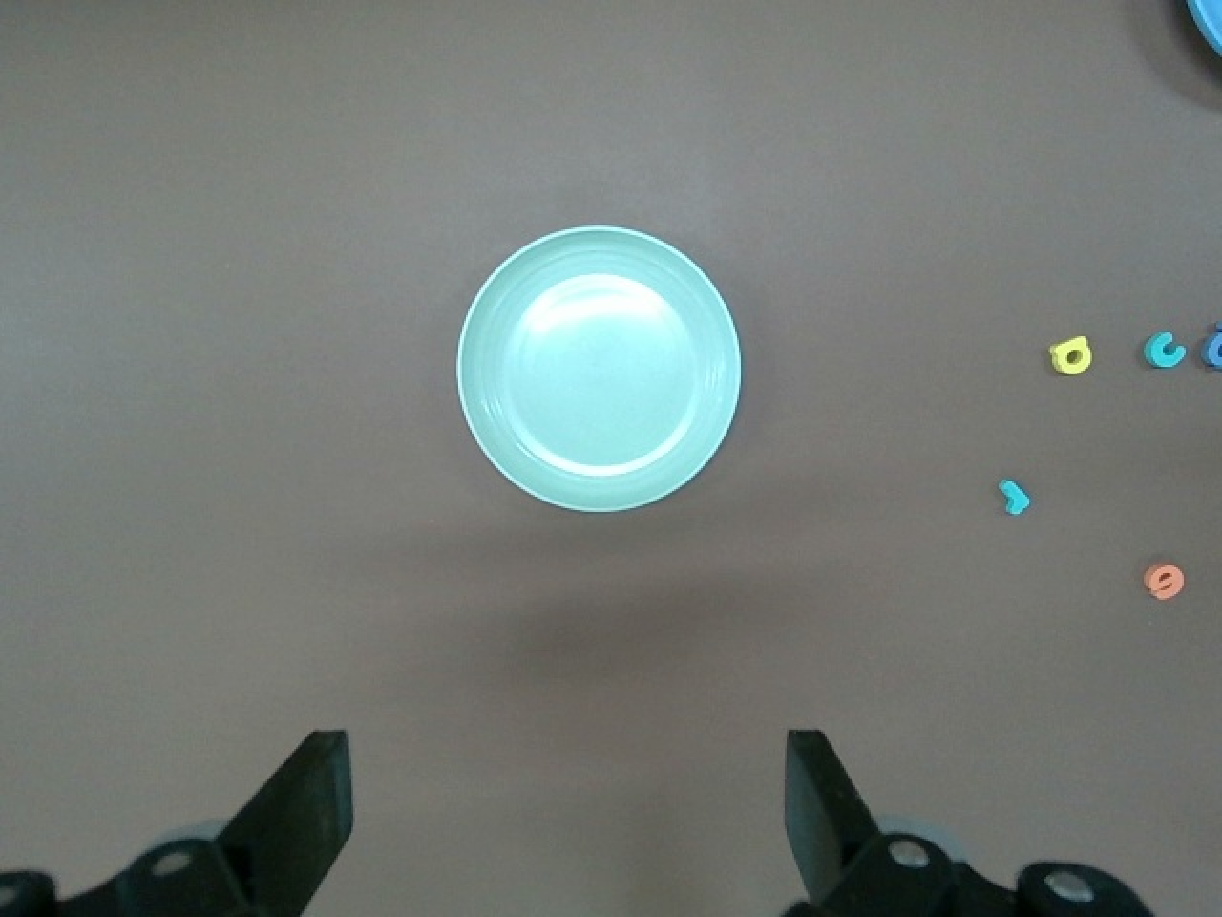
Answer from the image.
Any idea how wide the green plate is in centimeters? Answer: 20 cm.
